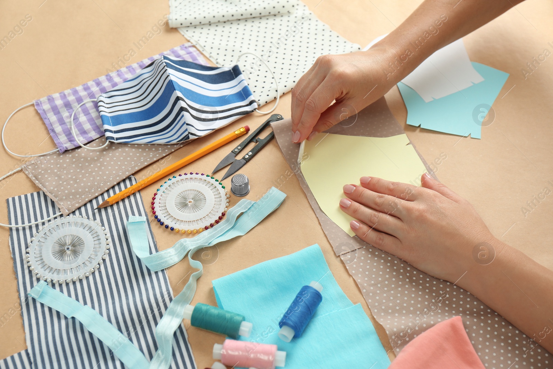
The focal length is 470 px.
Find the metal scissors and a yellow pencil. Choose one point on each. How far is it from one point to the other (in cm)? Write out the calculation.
Metal scissors: at (243, 145), depth ≈ 50.3 cm
Yellow pencil: at (174, 166), depth ≈ 48.1 cm
Gap across the image ≈ 7.3 cm
Depth gap = 50.3 - 48.1 = 2.2 cm
Straight-line distance = √(gap across the image² + depth gap²) = √(7.3² + 2.2²) = 7.6 cm
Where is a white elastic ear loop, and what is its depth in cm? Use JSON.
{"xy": [273, 78], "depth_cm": 56.5}
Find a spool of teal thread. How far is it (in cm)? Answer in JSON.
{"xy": [217, 320], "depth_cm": 39.0}
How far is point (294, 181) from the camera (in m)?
0.487
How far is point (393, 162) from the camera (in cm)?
49.9
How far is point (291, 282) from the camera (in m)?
0.421
